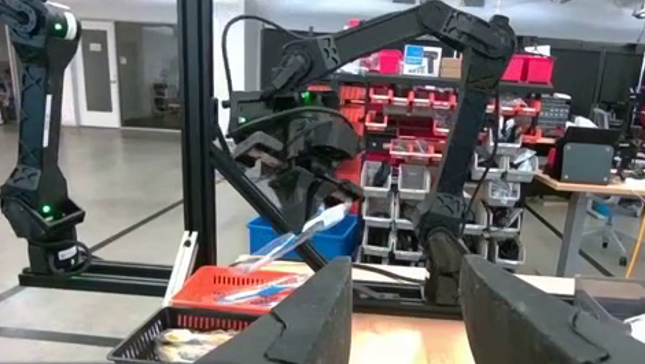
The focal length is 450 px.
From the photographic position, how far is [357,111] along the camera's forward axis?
2484mm

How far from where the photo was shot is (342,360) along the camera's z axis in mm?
85

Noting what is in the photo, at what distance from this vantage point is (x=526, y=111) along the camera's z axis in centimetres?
207.7

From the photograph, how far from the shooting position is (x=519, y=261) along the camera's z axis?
218.5cm

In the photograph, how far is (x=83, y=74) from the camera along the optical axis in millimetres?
5335

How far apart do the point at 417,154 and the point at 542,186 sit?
0.680 m

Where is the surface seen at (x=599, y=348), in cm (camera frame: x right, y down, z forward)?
(3.9, 2.3, 5.7)

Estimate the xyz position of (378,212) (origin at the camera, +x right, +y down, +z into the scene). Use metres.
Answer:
(0.309, 0.165, 2.394)

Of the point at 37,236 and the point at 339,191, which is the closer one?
the point at 339,191

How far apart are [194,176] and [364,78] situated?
189.0cm

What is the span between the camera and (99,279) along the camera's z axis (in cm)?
70.0

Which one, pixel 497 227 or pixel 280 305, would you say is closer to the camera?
pixel 280 305

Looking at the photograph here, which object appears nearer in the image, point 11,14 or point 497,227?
point 11,14

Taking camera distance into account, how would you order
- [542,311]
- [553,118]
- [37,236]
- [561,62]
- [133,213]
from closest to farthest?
[542,311], [37,236], [553,118], [133,213], [561,62]

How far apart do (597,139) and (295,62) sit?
195.6 cm

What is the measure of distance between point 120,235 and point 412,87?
7.313 ft

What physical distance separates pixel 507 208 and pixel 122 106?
184.14 inches

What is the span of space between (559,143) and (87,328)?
2418 millimetres

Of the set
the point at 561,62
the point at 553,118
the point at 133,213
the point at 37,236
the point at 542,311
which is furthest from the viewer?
the point at 561,62

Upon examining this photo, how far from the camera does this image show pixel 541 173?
2.113 m

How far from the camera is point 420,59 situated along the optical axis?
7.316ft

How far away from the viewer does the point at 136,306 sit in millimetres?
2371

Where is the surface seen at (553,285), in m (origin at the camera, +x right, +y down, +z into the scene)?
(0.398, 0.177, 0.718)
